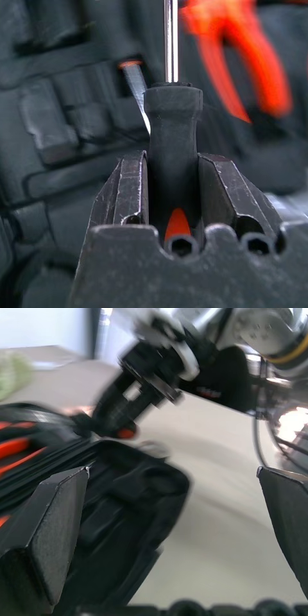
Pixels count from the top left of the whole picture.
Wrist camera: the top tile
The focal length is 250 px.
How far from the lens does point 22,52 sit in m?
0.144

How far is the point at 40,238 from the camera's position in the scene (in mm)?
133

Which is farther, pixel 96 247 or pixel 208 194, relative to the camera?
pixel 208 194

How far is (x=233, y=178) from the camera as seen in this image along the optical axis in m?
0.071

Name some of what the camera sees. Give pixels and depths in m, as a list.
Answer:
- long screwdriver (170, 129): 0.083 m

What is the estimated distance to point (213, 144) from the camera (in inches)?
5.90

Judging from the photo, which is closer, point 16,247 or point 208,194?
point 208,194

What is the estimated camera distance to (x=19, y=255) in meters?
0.131

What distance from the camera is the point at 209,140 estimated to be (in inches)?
5.89

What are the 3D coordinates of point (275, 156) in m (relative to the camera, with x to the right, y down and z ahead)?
(0.076, 0.002, 0.157)

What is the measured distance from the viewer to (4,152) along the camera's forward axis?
0.448ft

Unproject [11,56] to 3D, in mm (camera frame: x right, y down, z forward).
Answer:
(-82, -56, 144)

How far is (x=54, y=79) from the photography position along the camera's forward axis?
0.143 meters

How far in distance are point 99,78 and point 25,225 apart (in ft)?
0.296

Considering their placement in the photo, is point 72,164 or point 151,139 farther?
point 72,164

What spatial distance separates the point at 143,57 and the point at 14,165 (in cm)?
9.5

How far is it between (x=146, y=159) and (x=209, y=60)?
0.099m

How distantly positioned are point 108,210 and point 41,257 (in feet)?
0.315
